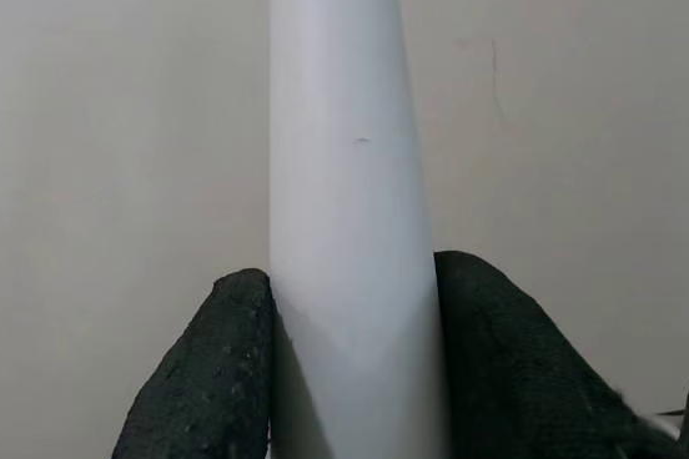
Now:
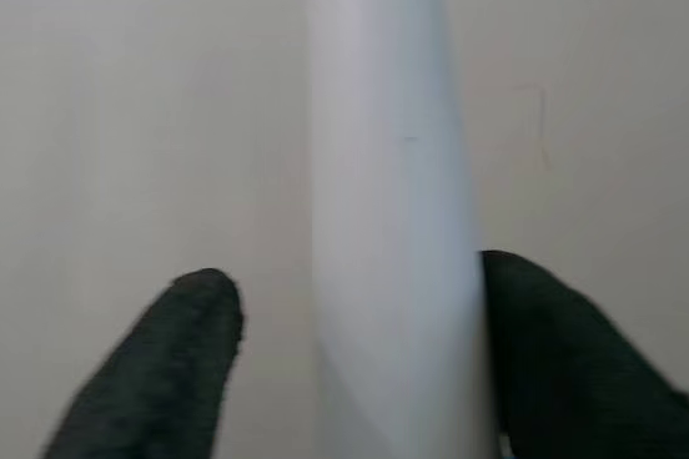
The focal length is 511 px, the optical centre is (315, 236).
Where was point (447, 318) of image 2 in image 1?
moved
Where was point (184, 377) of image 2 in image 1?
on the gripper
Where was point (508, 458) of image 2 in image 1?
on the gripper
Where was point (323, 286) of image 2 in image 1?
moved
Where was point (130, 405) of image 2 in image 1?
on the gripper
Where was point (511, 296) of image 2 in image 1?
on the gripper
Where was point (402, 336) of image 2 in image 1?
moved
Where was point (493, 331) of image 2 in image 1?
on the gripper
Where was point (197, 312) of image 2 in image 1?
on the gripper
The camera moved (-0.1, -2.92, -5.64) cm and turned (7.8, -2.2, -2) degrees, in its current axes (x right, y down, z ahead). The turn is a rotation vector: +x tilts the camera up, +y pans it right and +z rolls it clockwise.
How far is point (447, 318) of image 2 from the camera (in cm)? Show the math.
Same point in image 1: it moved, so can't triangulate
Depth ≈ 8.3 cm
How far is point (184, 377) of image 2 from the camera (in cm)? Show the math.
Same point in image 1: it moves with the camera, so can't triangulate
Depth ≈ 6.7 cm
